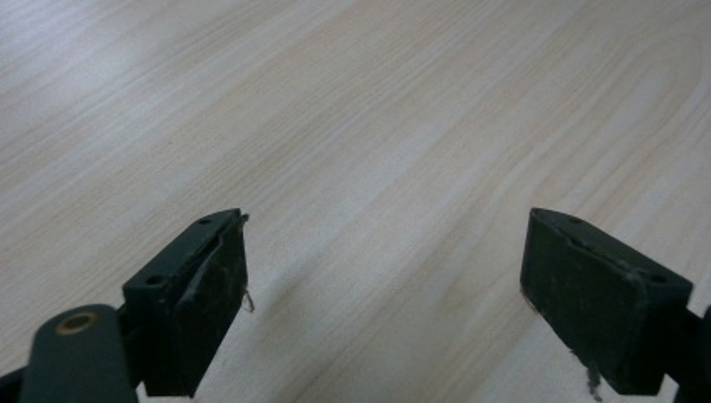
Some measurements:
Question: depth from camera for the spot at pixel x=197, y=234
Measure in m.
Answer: Estimated at 0.078 m.

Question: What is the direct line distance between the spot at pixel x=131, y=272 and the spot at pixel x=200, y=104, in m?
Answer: I'd say 0.073 m.

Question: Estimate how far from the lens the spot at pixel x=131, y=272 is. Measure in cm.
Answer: Somewhere near 12.4 cm.

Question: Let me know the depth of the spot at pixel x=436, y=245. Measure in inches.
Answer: It's roughly 5.1 in from the lens.

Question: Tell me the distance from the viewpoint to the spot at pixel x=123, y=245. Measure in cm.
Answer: I'd say 13.0 cm.

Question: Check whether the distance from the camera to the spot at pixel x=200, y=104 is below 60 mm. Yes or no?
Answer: No

